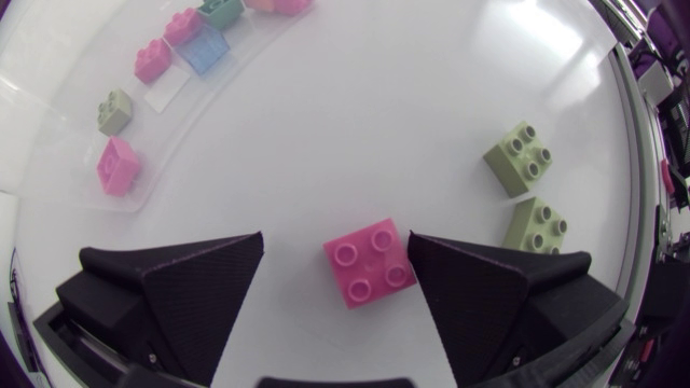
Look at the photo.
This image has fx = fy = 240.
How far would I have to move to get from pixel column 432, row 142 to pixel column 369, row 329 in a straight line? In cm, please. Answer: 10.5
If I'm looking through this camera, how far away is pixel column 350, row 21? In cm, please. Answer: 16.2
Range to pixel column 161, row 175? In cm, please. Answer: 13.7
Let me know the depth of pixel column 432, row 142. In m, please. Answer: 0.128
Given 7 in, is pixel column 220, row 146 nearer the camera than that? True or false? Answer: True
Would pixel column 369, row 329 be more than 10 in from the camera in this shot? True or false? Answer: False
